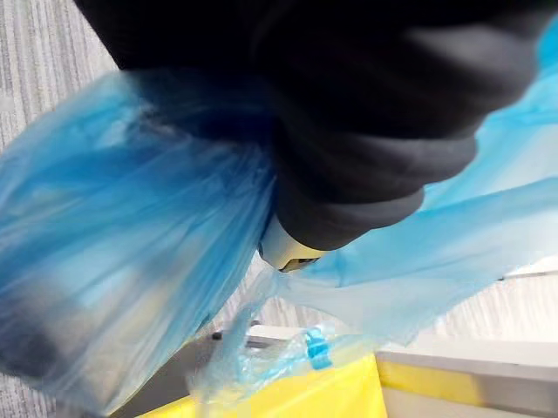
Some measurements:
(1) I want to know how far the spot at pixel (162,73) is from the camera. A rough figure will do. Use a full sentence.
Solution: The spot at pixel (162,73) appears at a camera distance of 7 cm.
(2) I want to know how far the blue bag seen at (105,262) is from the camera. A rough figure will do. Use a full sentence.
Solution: The blue bag seen at (105,262) appears at a camera distance of 8 cm.
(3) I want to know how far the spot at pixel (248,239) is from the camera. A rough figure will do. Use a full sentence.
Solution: The spot at pixel (248,239) appears at a camera distance of 10 cm.
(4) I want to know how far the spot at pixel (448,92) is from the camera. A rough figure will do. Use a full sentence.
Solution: The spot at pixel (448,92) appears at a camera distance of 4 cm.
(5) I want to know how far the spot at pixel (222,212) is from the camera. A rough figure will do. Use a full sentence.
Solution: The spot at pixel (222,212) appears at a camera distance of 9 cm.
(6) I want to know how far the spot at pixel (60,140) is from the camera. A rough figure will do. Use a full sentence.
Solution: The spot at pixel (60,140) appears at a camera distance of 7 cm.
